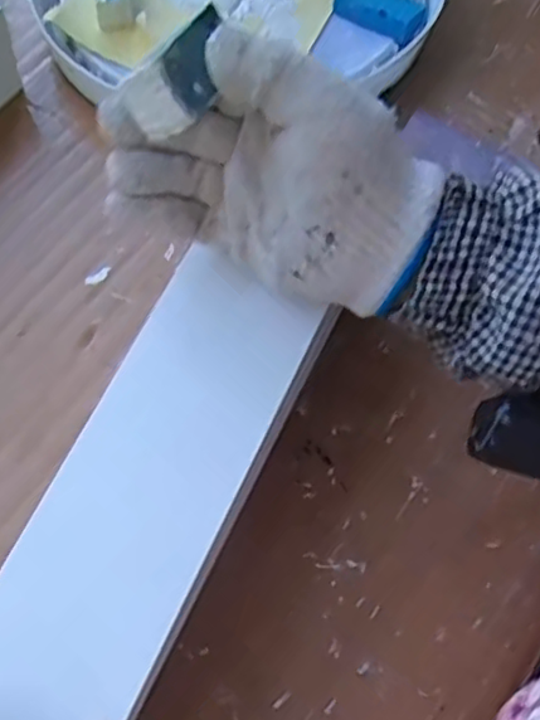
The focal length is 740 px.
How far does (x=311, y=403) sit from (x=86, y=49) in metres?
0.316

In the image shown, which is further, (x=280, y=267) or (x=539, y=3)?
(x=539, y=3)

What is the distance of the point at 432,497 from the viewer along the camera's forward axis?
42.3 cm

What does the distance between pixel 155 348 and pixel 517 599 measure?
232mm

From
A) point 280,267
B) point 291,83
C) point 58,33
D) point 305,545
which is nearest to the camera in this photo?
point 291,83

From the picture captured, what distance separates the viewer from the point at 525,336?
0.314 meters

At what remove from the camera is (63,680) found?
310mm

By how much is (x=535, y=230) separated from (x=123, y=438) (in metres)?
0.205

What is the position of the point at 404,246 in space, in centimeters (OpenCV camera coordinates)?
(5.5, -4.7, 32.4)

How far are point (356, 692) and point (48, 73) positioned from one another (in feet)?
1.595

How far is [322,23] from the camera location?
0.573 metres

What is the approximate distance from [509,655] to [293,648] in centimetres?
10.8

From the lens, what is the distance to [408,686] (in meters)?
0.373

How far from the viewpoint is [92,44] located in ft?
1.830

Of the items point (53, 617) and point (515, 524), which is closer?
point (53, 617)

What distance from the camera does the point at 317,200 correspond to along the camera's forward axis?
0.318m

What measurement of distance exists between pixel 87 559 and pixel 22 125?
36.6 centimetres

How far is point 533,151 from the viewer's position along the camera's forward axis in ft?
1.801

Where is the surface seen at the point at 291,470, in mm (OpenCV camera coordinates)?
(11, 63, 424)

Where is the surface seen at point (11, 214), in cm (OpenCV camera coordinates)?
(-18.2, -10.2, 50.9)

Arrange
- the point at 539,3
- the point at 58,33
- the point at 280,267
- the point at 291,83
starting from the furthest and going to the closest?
the point at 539,3
the point at 58,33
the point at 280,267
the point at 291,83

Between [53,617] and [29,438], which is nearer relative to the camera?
[53,617]

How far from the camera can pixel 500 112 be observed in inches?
22.42
